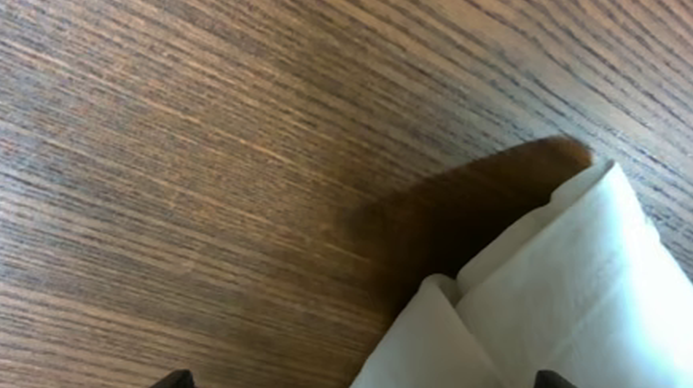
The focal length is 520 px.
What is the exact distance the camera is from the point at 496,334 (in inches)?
4.53

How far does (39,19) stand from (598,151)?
123mm

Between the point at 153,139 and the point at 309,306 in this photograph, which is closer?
the point at 153,139

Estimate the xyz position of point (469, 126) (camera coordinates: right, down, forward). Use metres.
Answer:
(0.028, -0.015, 0.118)

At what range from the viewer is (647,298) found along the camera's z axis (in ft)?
0.368

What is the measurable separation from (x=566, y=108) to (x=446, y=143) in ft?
0.100

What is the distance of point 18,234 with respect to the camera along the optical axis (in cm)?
10.8

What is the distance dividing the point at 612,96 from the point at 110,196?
0.116 metres

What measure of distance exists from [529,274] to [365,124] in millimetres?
50

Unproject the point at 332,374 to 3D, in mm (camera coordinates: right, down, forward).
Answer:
(-4, 49, 138)

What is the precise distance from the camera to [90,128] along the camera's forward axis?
0.336ft

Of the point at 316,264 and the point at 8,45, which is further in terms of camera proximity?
the point at 316,264

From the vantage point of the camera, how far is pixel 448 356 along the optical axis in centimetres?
11.1

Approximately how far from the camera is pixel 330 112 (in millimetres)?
110

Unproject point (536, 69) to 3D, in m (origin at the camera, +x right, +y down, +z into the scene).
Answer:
(0.043, -0.028, 0.115)

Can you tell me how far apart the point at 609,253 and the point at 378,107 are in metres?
0.061

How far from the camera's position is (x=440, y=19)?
0.107 metres

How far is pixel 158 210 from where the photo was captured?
4.38 inches

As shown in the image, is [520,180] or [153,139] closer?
[153,139]

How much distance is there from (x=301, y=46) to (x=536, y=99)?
0.180 ft

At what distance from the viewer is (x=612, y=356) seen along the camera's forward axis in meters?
0.111
